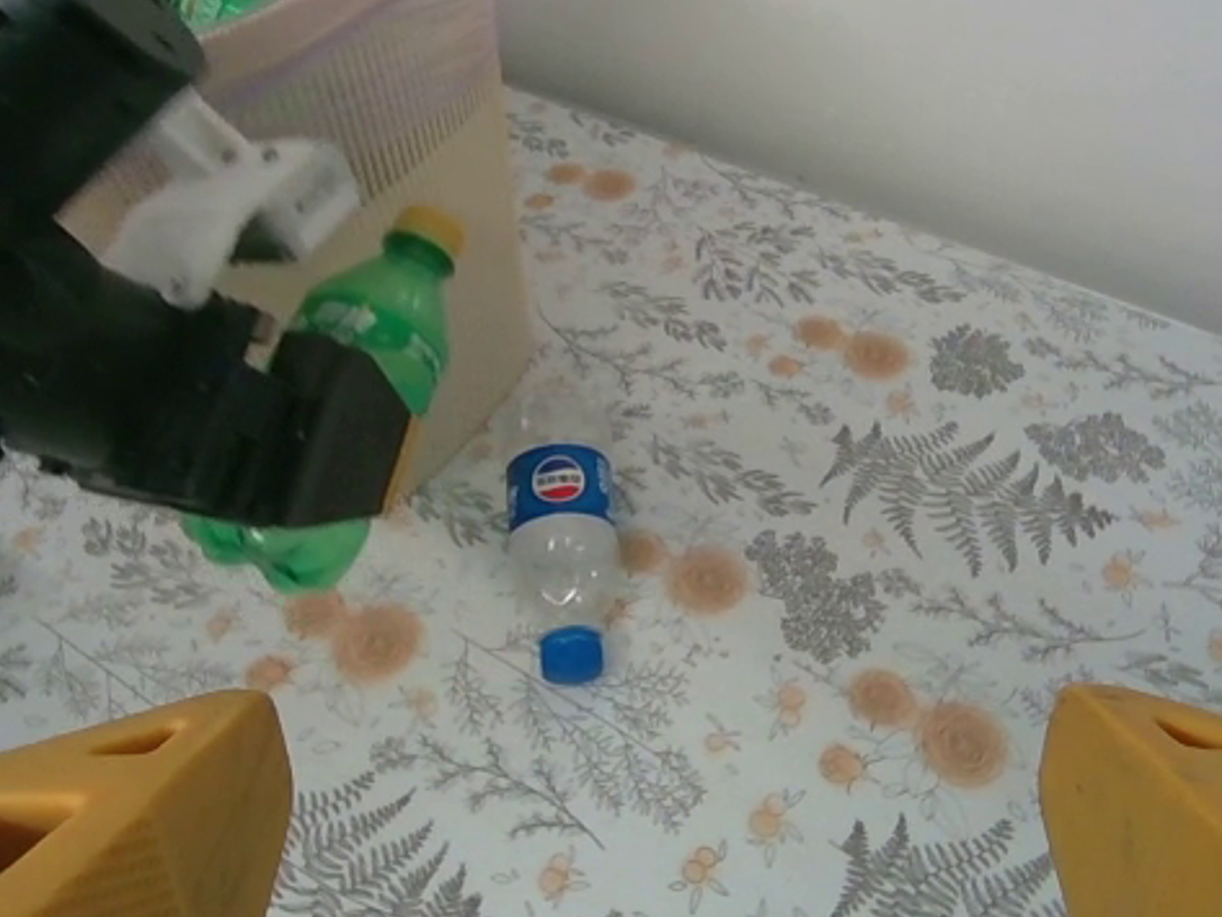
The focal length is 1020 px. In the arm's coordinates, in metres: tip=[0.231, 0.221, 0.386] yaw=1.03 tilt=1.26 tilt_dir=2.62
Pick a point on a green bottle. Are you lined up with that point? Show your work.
Green bottle: pixel (383, 306)
Where the gripper would land, going straight down: below the image
Error right in the image ~ -0.114 m
Error up in the image ~ 0.246 m
Image right, in the arm's axes = (cos(yaw), sin(yaw)) = (cos(1.03), sin(1.03)) = (0.515, 0.857)
Image up, in the arm's axes = (-sin(yaw), cos(yaw)) = (-0.857, 0.515)
Move = error right * image right + error up * image up = -0.114 * (0.515, 0.857) + 0.246 * (-0.857, 0.515) = (-0.270, 0.029) m
Goal = tip + move = (0.231, 0.221) + (-0.270, 0.029) = (-0.039, 0.250) m
Length of the move = sqrt((-0.270)**2 + 0.029**2) = 0.272 m
Lined up (within 0.02 m)? 0.272 >= 0.02, so no
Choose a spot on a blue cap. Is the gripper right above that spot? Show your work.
Blue cap: pixel (572, 654)
Where the gripper would land, going straight down: below the image
Error right in the image ~ -0.065 m
Error up in the image ~ 0.207 m
Image right, in the arm's axes = (cos(yaw), sin(yaw)) = (cos(1.03), sin(1.03)) = (0.515, 0.857)
Image up, in the arm's axes = (-sin(yaw), cos(yaw)) = (-0.857, 0.515)
Move = error right * image right + error up * image up = -0.065 * (0.515, 0.857) + 0.207 * (-0.857, 0.515) = (-0.211, 0.051) m
Goal = tip + move = (0.231, 0.221) + (-0.211, 0.051) = (0.020, 0.272) m
Length of the move = sqrt((-0.211)**2 + 0.051**2) = 0.217 m
Lined up (within 0.02 m)? 0.217 >= 0.02, so no
